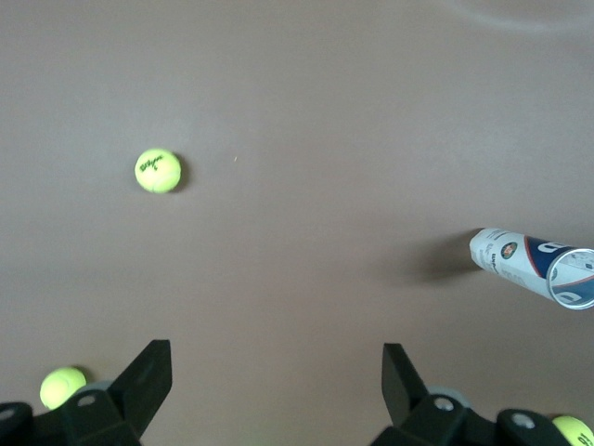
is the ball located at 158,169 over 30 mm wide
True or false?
true
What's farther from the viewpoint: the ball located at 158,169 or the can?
the ball
